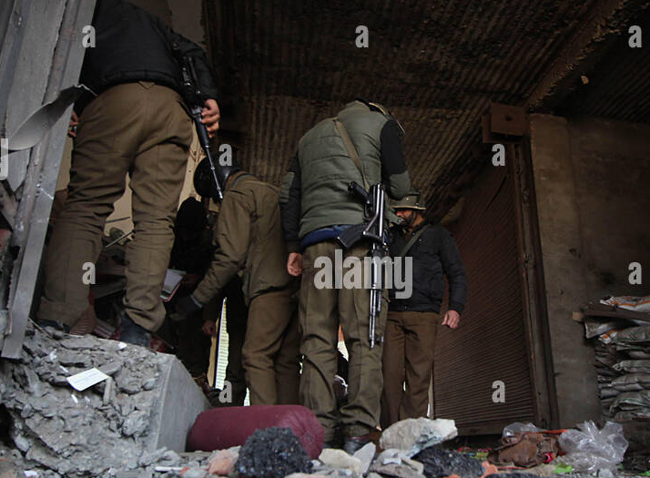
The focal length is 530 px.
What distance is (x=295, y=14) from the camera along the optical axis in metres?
4.20

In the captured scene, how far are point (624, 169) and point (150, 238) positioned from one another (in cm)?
425

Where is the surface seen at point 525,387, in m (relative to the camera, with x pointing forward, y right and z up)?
(4.22, 1.72, -1.27)

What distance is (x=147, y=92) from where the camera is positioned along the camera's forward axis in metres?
2.53

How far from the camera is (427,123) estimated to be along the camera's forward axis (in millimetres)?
5274

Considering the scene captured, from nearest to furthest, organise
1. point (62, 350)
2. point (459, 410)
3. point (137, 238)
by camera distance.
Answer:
point (62, 350) < point (137, 238) < point (459, 410)

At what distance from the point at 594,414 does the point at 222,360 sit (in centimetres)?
297

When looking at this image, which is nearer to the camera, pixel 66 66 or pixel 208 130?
pixel 66 66

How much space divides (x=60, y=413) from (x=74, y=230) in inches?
33.2

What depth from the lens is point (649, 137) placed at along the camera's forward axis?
4.90m

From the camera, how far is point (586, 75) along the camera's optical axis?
4429 mm

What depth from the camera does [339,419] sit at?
2709 mm

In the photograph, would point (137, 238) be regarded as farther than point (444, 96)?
No

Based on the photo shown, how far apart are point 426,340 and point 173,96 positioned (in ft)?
7.57

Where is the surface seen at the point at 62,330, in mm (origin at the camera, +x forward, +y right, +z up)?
(2005, -969, -356)

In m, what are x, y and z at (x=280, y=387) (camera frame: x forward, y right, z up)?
(3.35, -0.28, -0.98)

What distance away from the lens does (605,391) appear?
3763 millimetres

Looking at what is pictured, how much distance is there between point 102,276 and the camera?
281 cm

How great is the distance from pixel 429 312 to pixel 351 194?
1.41m

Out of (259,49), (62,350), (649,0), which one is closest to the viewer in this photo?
(62,350)

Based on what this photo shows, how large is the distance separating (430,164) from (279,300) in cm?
321

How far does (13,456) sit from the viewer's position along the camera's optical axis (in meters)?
1.61

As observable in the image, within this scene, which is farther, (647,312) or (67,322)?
(647,312)
